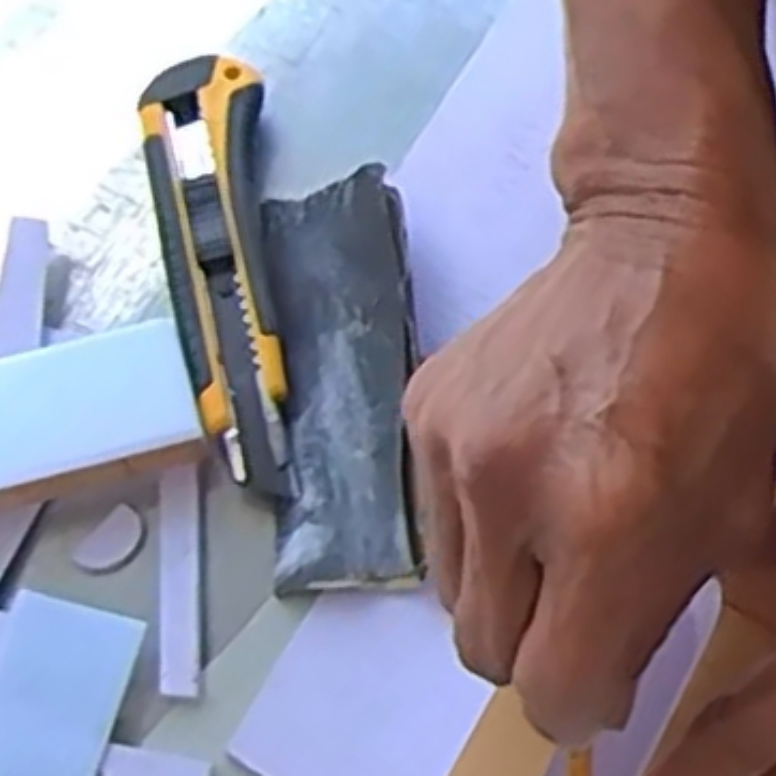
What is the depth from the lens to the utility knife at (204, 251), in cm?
44.1
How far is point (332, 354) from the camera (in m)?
0.410
